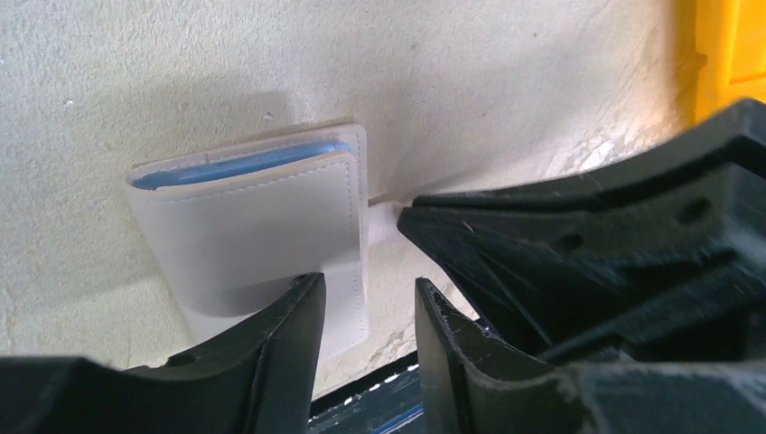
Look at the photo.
Euclidean distance, fingertips → the cream card holder at [253, 231]? Report lengths in m. Answer in JSON.
Answer: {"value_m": 0.047}
